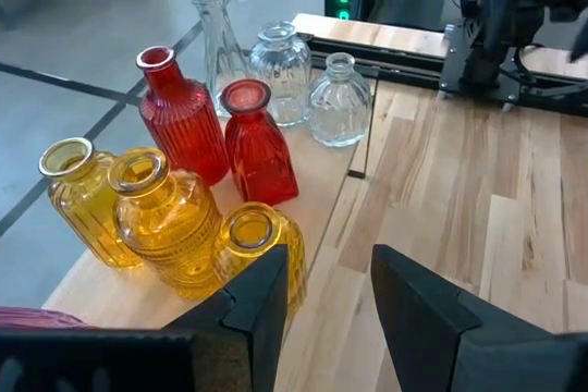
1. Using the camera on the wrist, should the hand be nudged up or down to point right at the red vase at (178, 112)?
up
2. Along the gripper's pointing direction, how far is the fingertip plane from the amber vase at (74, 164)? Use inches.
5.0 in
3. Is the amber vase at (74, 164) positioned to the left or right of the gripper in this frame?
left
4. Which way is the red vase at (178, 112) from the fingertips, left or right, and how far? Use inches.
left: 4.3 in
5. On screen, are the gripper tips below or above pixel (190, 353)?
above
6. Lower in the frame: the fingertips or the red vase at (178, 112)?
the fingertips
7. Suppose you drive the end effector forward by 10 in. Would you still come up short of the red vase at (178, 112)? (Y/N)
N
